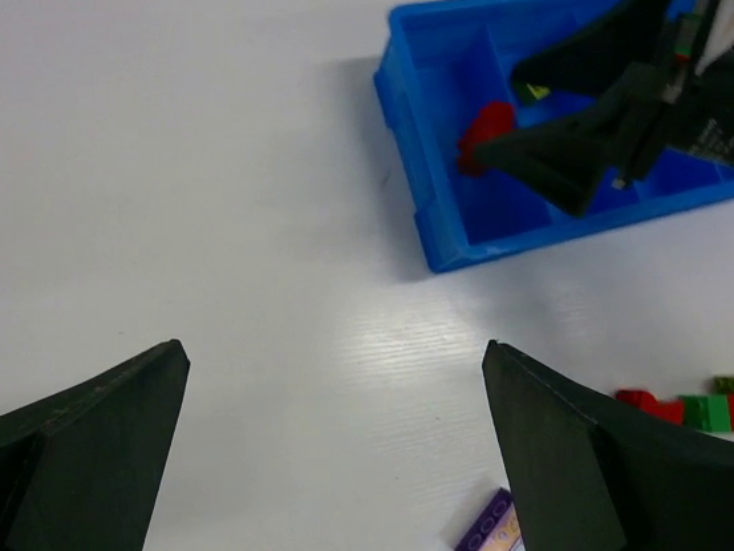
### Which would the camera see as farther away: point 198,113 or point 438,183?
Point 198,113.

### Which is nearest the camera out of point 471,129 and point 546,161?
Point 546,161 is nearer.

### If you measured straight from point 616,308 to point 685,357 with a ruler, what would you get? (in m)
Around 0.079 metres.

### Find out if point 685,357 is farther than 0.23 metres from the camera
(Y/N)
Y

